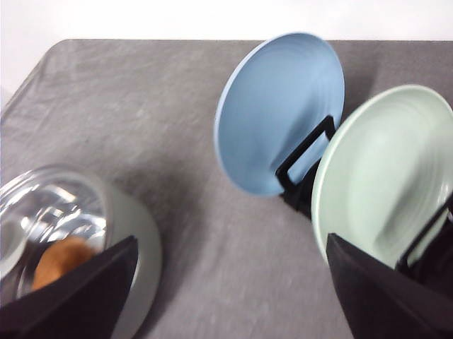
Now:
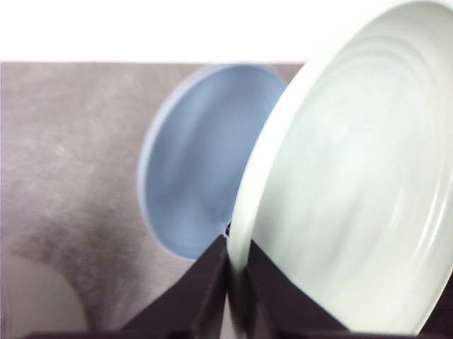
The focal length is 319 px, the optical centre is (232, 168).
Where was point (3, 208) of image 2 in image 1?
[94, 156]
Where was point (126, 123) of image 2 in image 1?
[194, 91]
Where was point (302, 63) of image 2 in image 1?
[355, 41]
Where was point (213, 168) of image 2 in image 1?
[269, 121]
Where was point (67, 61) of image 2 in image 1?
[146, 39]
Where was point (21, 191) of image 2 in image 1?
[109, 143]
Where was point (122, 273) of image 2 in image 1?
[188, 209]
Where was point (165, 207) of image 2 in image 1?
[230, 146]
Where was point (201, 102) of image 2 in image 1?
[264, 63]
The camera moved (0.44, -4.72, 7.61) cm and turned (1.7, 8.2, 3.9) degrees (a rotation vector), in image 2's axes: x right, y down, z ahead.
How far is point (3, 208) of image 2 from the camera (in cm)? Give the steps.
Match in image 1: (94, 156)
Lens distortion: small
Without the rotation = (94, 156) rotated by (-1.7, -8.2, -3.9) degrees = (36, 177)
Parallax in x = 36 - 3 = 33 px
Pixels from centre = 36 - 232 = -196 px
Depth = (focal length × move right - pixels from centre × move ahead) / parallax = (319 × 0.44 - (-196) × 7.61) / 33 = (140.36 - (-1491.56)) / 33 = 1631.92 / 33 = 49.5 cm
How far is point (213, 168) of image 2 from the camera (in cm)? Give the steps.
Match in image 1: (269, 121)
Lens distortion: small
Without the rotation = (269, 121) rotated by (-1.7, -8.2, -3.9) degrees = (220, 130)
Parallax in y = 130 - 168 = -38 px
Pixels from centre = 130 - 168 = -38 px
Depth = (focal length × move down - pixels from centre × move ahead) / parallax = (319 × (-4.72) - (-38) × 7.61) / (-38) = (-1505.68 - (-289.18)) / (-38) = -1216.5 / (-38) = 32.0 cm
